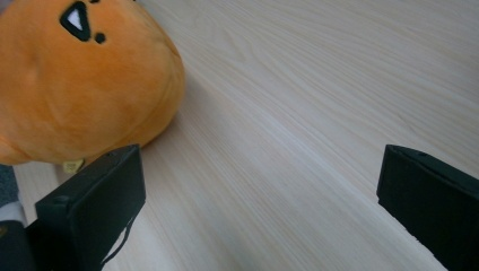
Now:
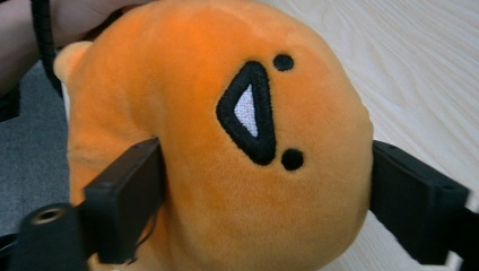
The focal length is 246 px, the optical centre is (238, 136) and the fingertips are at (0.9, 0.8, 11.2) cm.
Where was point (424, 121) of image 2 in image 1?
[255, 68]
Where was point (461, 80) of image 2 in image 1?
[280, 44]
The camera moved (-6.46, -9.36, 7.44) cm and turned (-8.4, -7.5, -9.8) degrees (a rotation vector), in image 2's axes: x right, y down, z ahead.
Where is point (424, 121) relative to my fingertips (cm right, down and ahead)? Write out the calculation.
In image 1: (255, 68)
Lens distortion: small
Corrected for the turn = (255, 68) rotated by (8.4, 7.5, 9.8) degrees = (305, 33)
Shift in x = 305 − 424 = -119 px
Pixels from centre = 305 − 238 = 67 px
Depth = (focal length × move right − pixels from centre × move ahead) / shift = (246 × (-6.46) − 67 × 7.44) / (-119) = (-1589.16 − 498.48) / (-119) = -2087.64 / (-119) = 17.5 cm
Right of the camera ≈ 13.4 cm
Down from the camera ≈ -1.1 cm
Offset = (right, down, depth) − fingertips = (13.4, -1.1, 17.5) − (0.9, 0.8, 11.2) = (12.5, -1.9, 6.3) cm
If I closed now, would that point be between the fingertips? no
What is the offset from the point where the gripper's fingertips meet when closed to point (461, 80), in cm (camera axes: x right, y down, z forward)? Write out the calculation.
In image 1: (280, 44)
Lens distortion: small
Corrected for the turn = (280, 44) rotated by (8.4, 7.5, 9.8) degrees = (338, 8)
Shift in x = 338 − 461 = -123 px
Pixels from centre = 338 − 238 = 100 px
Depth = (focal length × move right − pixels from centre × move ahead) / shift = (246 × (-6.46) − 100 × 7.44) / (-123) = (-1589.16 − 744) / (-123) = -2333.16 / (-123) = 19.0 cm
Right of the camera ≈ 17.4 cm
Down from the camera ≈ -4.3 cm
Offset = (right, down, depth) − fingertips = (17.4, -4.3, 19.0) − (0.9, 0.8, 11.2) = (16.5, -5.1, 7.8) cm
If I closed now, would that point be between the fingertips? no
